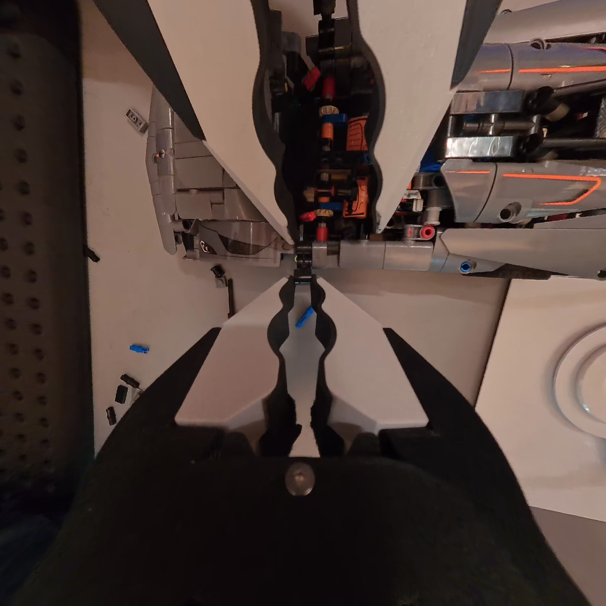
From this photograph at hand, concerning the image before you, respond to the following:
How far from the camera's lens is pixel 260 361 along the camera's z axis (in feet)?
0.262

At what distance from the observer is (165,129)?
145 millimetres

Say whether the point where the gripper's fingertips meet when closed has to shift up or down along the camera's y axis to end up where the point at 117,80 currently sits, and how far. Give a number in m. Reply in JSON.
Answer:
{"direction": "up", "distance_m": 0.149}

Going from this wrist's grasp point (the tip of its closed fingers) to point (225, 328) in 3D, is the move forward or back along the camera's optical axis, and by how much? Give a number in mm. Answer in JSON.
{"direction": "back", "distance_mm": 59}

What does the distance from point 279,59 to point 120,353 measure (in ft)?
0.813

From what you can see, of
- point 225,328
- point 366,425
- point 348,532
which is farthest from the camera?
point 225,328

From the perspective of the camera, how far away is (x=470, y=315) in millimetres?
185

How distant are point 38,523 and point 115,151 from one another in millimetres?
317

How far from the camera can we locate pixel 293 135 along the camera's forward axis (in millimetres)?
143

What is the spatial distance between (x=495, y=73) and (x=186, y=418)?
0.538 feet

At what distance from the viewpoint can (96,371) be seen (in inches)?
9.24

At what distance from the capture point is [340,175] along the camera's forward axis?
0.473 ft

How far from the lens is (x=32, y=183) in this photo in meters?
0.188

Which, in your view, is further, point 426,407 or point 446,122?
point 446,122

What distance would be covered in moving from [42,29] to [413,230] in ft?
0.914

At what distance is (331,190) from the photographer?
14.5cm

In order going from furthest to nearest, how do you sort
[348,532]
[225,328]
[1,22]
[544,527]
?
[544,527] → [1,22] → [225,328] → [348,532]

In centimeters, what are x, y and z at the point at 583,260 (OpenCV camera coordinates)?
(13.0, -2.0, 11.8)

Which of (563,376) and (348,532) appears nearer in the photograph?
(348,532)

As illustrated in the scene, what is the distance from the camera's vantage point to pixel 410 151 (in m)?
0.088

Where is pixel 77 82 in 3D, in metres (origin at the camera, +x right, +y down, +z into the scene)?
(-0.169, -0.165, 0.191)

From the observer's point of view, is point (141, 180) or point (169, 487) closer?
point (169, 487)

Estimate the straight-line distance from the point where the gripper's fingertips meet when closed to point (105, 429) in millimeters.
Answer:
251

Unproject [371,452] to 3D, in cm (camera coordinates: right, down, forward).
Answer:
(1.5, 3.3, 5.7)

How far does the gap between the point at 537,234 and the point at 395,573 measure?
144 millimetres

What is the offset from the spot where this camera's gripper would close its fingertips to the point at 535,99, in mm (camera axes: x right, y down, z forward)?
(90, -65, -53)

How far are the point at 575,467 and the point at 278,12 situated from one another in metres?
0.348
